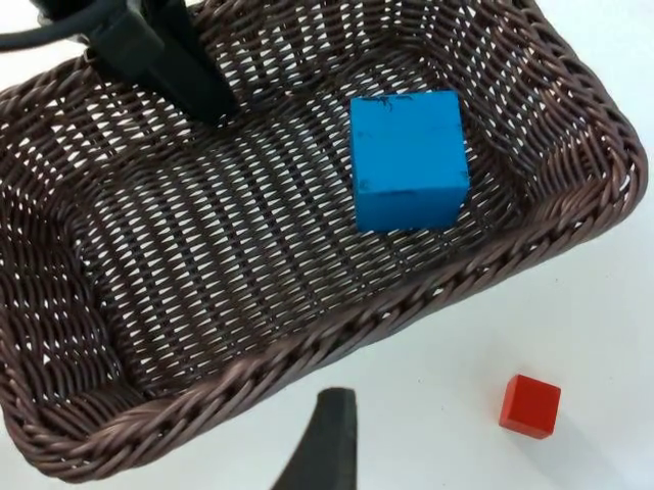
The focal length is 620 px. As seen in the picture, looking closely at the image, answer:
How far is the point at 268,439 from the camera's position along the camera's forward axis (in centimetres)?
40.7

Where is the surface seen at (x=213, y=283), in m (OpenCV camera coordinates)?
(-0.074, 0.014, 0.407)

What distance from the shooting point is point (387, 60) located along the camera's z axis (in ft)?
1.55

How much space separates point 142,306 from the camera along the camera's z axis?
0.40 meters

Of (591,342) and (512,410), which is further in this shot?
(591,342)

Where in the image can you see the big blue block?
[410, 160]

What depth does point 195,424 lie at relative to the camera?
0.23 meters

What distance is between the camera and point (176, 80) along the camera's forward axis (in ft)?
1.05

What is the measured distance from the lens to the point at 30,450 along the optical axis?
0.24 m

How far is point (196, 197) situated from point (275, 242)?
66 millimetres

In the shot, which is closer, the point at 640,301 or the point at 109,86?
the point at 109,86

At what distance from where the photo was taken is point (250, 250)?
417mm

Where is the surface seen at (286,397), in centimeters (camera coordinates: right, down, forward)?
(-2.6, 9.1, 41.7)

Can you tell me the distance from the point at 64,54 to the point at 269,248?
28.2 centimetres

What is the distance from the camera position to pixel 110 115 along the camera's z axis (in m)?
0.40

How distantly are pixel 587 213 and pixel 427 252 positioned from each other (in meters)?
0.14

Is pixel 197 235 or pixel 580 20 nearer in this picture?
pixel 197 235

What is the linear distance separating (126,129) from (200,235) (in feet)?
0.28
